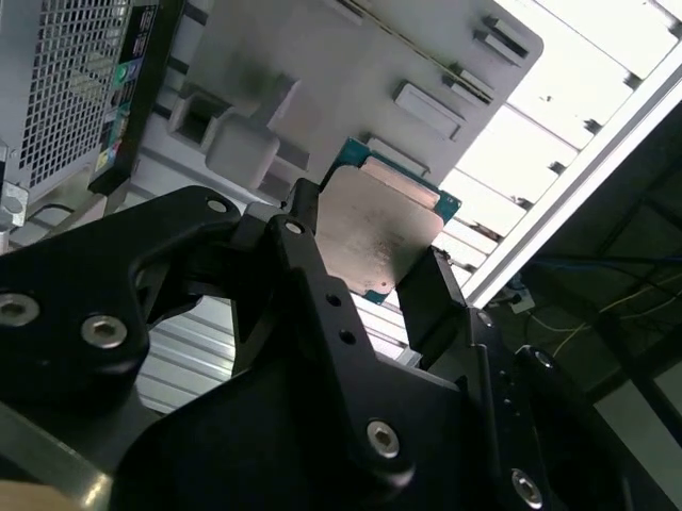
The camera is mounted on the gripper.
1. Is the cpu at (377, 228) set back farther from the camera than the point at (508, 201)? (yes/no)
No
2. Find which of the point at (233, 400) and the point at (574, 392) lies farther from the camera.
The point at (574, 392)
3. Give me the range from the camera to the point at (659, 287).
~136.9 cm
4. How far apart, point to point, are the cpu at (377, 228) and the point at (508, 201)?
~27.0 cm
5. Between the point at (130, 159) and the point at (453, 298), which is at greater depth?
The point at (130, 159)
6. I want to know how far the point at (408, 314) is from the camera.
~14.5 cm
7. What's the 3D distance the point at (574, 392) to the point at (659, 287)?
~161.1 cm
